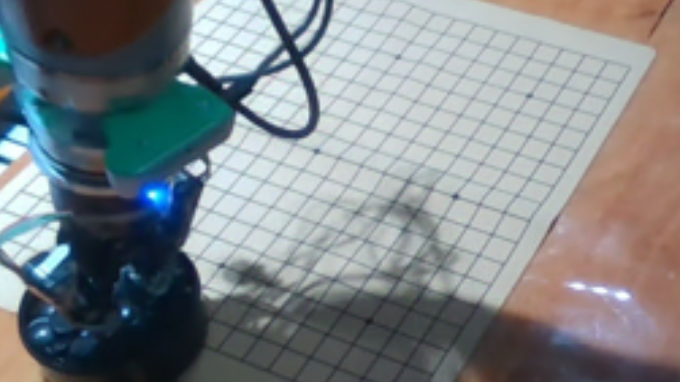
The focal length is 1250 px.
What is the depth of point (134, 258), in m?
0.90
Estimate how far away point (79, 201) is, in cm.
77.2
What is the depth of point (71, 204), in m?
0.78
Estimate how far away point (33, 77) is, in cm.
68.7
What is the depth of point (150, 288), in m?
0.91
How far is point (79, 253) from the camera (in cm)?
80.7
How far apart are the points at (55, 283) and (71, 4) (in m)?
0.24
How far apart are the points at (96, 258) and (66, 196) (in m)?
0.06
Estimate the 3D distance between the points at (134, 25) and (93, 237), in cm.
20.6
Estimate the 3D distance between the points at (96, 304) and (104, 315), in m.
0.02
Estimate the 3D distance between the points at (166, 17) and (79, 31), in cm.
4.6
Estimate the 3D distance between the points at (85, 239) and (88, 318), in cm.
9.8
